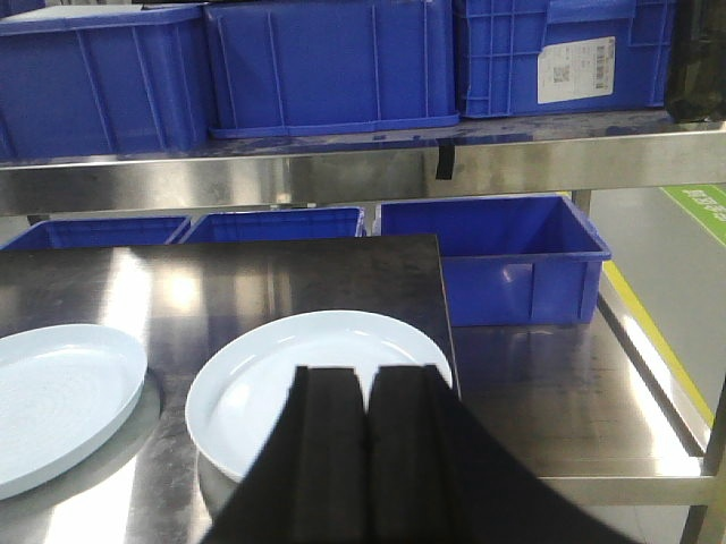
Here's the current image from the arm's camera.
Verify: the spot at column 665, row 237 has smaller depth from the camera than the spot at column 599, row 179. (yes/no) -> no
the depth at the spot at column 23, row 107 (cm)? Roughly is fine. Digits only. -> 69
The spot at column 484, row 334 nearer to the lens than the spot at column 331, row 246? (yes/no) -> no
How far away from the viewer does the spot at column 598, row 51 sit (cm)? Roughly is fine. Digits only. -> 72
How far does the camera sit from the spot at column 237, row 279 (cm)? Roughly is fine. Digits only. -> 58
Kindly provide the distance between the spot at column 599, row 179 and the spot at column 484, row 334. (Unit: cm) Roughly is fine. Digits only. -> 63
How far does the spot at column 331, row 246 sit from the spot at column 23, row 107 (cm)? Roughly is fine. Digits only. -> 42
